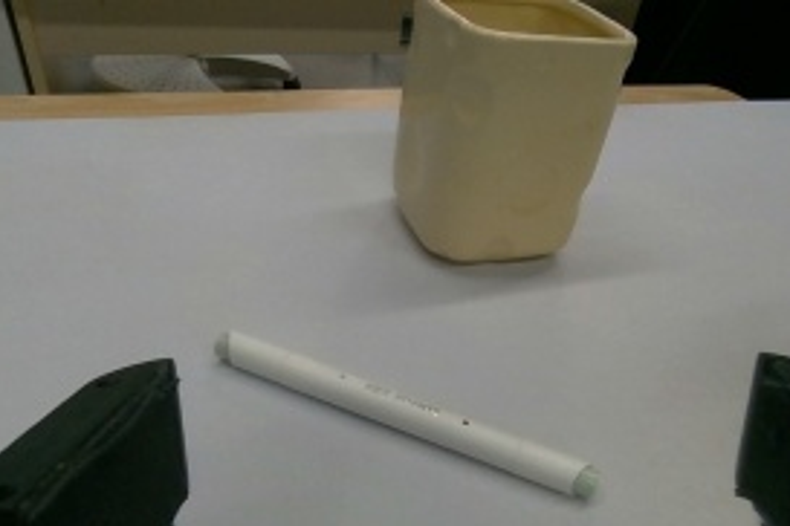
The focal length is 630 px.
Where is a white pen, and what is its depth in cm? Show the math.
Location: (403, 414)
Opposite edges: (218, 341), (594, 485)
Apparent size = sqrt((594 - 218)**2 + (485 - 341)**2) = 403 px
True size ~ 14.7 cm
Depth = focal length * true size / apparent size = 630 * 14.7 / 403 = 23.0 cm
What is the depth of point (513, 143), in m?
0.265
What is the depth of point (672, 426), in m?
0.246
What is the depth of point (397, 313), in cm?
28.1
